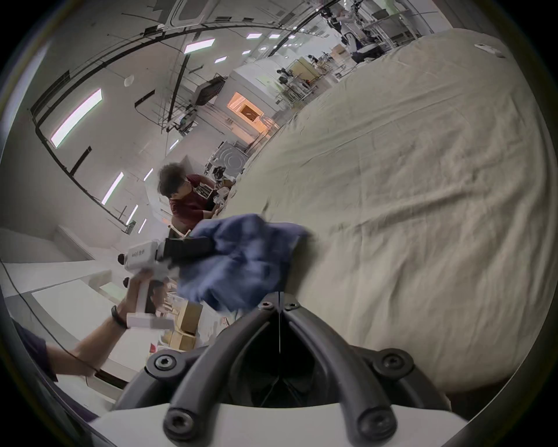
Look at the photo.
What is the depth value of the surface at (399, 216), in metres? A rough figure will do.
0.15 m

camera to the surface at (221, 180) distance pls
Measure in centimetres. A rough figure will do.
117 cm

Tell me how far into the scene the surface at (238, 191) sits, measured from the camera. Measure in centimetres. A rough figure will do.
88 cm

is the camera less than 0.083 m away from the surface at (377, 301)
nope

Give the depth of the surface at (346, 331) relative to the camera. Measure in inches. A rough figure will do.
5 in

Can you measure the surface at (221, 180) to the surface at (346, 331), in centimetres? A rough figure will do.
123 cm

